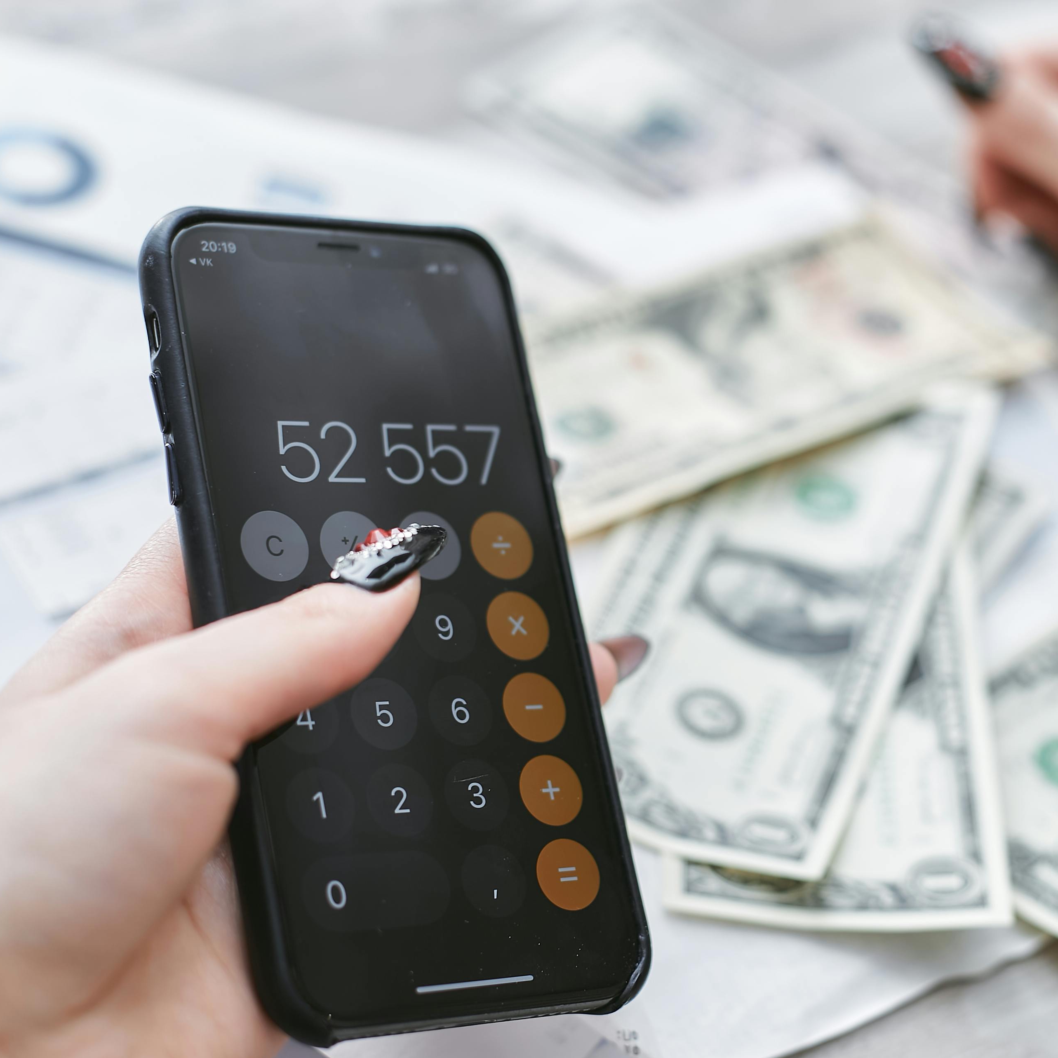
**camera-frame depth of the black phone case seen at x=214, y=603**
24.0 centimetres from the camera.

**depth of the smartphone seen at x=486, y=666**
26.6 centimetres from the camera.

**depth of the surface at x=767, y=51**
45.5 centimetres from the camera.

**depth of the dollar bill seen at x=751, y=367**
38.4 centimetres from the camera.

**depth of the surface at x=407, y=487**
26.8 centimetres from the camera.

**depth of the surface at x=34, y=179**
37.0 centimetres from the camera.

